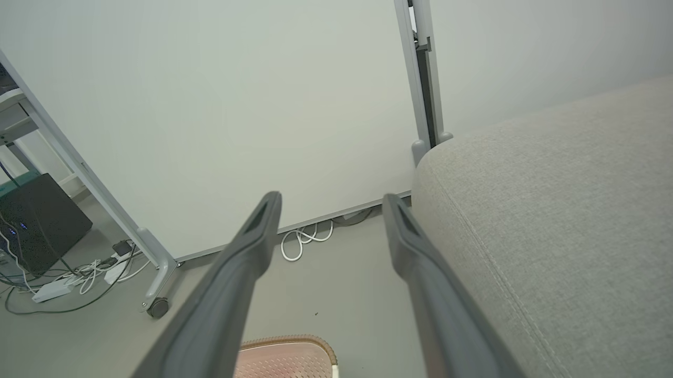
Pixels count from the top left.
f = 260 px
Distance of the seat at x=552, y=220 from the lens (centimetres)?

23.9

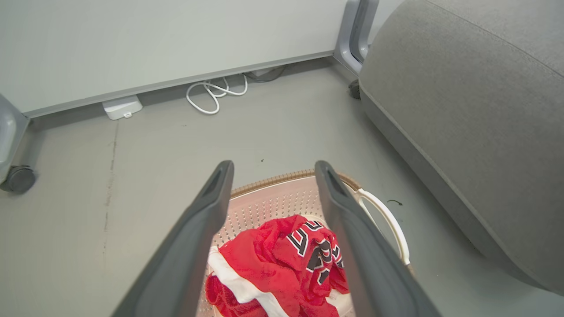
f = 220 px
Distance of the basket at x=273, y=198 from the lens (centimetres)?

36.3

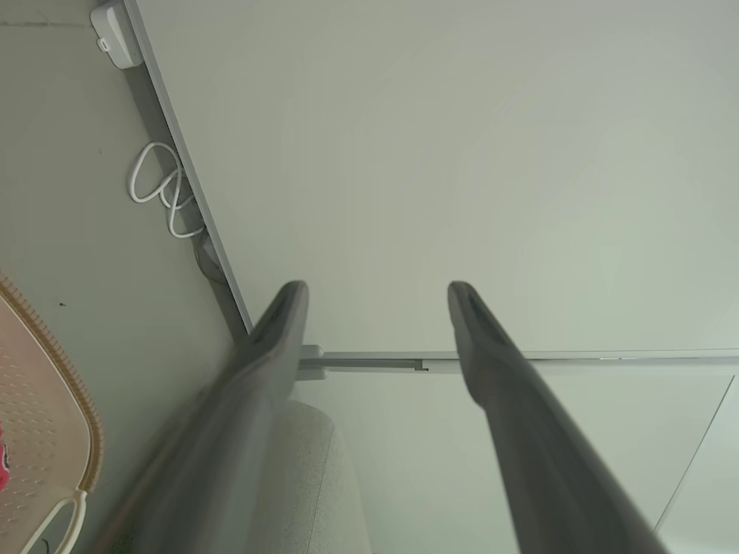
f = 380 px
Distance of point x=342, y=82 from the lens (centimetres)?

59.9

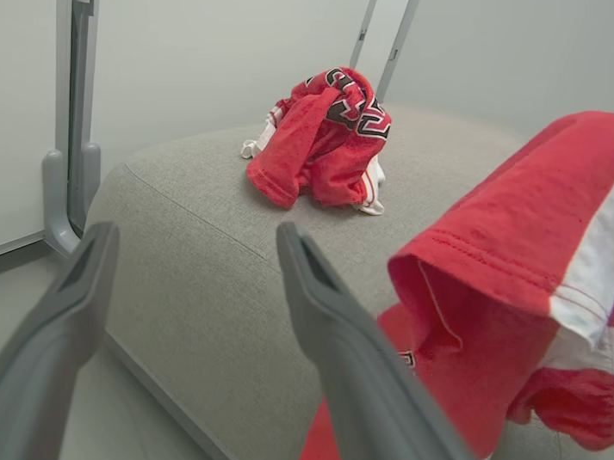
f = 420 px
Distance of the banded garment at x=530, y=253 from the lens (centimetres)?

19.9

